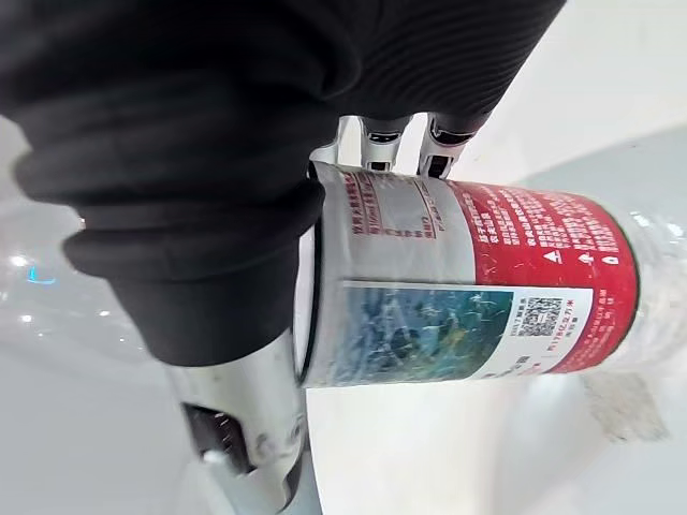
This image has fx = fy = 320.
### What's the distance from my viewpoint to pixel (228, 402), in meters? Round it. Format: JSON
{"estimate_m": 0.07}

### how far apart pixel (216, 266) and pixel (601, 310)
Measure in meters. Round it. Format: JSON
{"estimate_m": 0.10}

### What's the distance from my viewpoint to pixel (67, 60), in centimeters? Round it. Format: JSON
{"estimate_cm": 4}

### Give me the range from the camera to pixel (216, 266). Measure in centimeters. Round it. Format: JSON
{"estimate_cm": 5}

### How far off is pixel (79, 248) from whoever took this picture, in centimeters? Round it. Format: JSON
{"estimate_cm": 5}

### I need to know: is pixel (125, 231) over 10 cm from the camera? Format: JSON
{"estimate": false}

